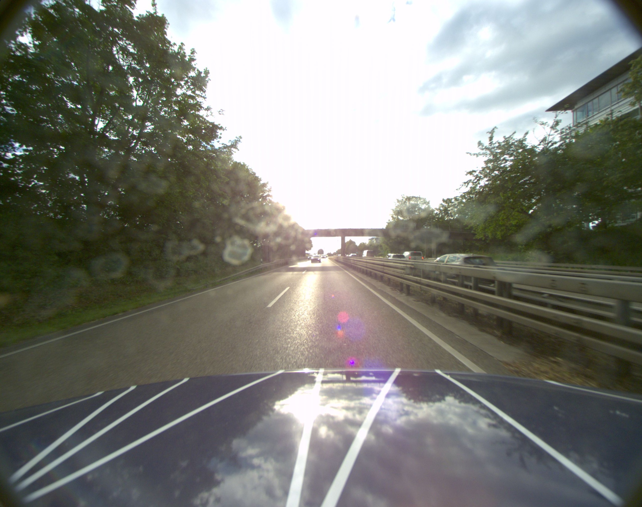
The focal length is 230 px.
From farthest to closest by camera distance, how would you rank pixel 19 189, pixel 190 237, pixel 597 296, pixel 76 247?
pixel 190 237 → pixel 76 247 → pixel 19 189 → pixel 597 296

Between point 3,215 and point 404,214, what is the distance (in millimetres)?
52021

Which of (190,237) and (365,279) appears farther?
(190,237)

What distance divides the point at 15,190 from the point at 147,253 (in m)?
5.88

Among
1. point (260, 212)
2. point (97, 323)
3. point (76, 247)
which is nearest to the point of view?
point (97, 323)

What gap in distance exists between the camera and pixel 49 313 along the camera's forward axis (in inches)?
295

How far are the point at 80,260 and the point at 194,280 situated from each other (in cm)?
633

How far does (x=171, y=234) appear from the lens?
15.6 metres

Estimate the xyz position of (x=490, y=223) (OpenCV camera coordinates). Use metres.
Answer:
(16.30, -3.16, 21.91)

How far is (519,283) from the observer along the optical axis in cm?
348

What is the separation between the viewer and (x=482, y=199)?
758 inches

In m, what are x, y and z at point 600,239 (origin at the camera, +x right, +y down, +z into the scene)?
(24.94, -1.45, 20.24)

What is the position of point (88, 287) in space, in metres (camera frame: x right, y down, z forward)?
(-9.89, 1.34, 9.54)

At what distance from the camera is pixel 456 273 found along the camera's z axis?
5145 millimetres

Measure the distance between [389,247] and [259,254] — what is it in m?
39.3

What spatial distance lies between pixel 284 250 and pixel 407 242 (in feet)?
109

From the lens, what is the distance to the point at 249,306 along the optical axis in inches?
292

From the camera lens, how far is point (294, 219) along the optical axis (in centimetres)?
6203

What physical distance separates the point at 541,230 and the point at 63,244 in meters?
27.2

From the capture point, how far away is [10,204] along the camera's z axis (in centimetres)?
792

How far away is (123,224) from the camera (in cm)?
1206

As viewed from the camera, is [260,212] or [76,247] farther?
[260,212]

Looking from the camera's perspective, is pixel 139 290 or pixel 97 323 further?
pixel 139 290
